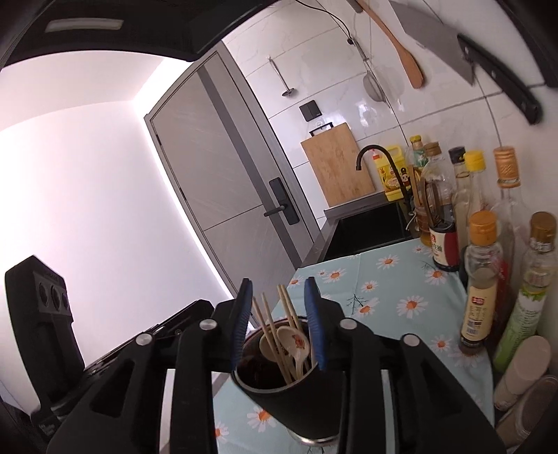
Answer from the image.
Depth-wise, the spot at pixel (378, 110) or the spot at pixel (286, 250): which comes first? The spot at pixel (378, 110)
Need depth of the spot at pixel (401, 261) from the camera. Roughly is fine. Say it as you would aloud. Nineteen inches
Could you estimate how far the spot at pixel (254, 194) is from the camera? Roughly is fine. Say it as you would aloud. Fifty inches
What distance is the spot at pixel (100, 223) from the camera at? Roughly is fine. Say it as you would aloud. Forty-one inches
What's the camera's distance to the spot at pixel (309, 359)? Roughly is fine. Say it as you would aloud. Eight inches
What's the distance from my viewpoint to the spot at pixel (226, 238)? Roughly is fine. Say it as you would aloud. Fifty-nine inches
